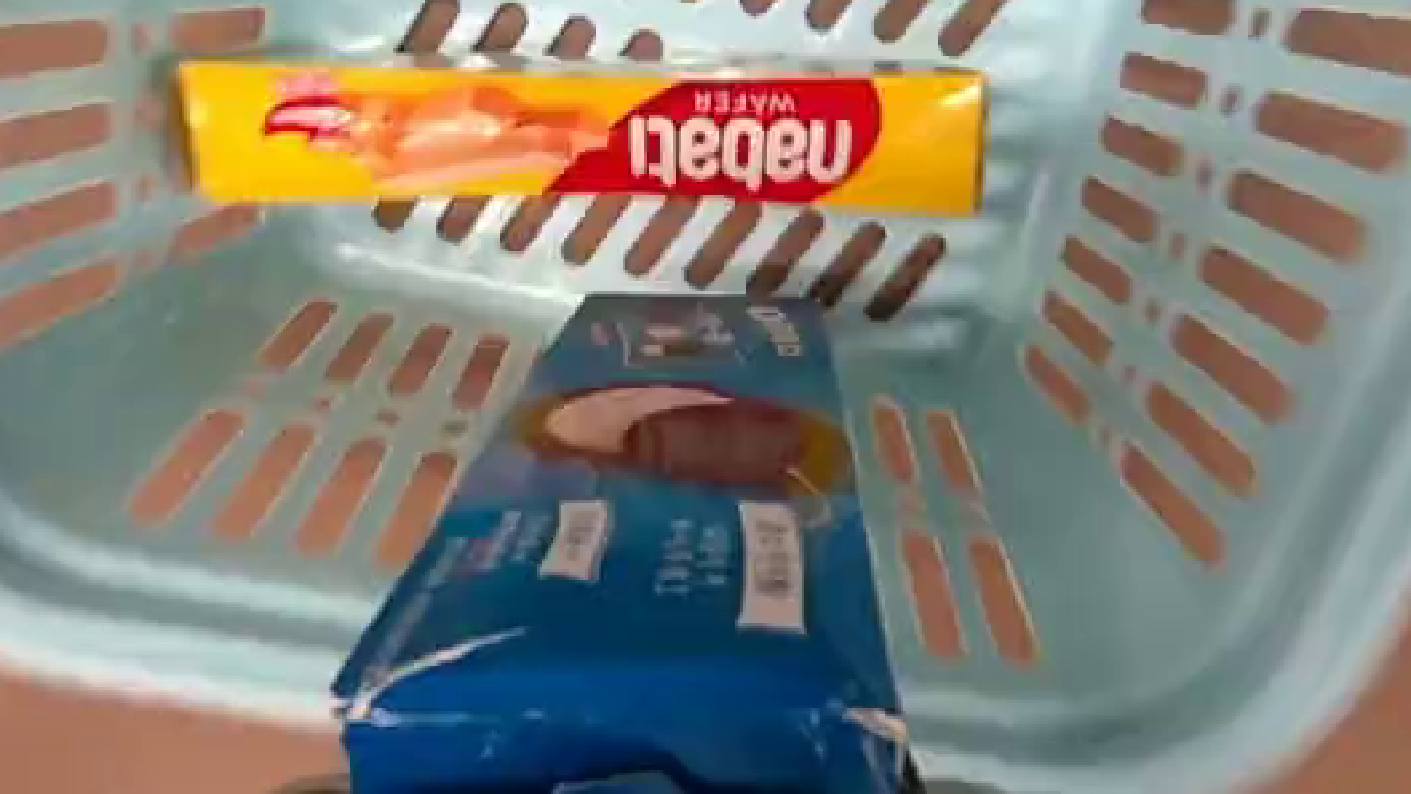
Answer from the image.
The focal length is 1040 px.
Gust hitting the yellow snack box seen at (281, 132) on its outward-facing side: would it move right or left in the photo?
Right.
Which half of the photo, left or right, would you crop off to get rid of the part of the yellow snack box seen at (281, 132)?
Left.
